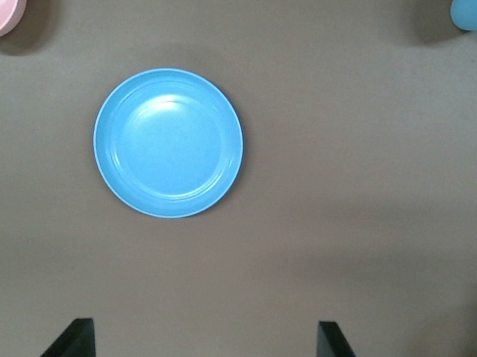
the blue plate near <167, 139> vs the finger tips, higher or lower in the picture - Higher.
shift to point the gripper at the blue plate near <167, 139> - 77 mm to the left / 90 mm up.
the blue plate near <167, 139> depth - 521 mm.
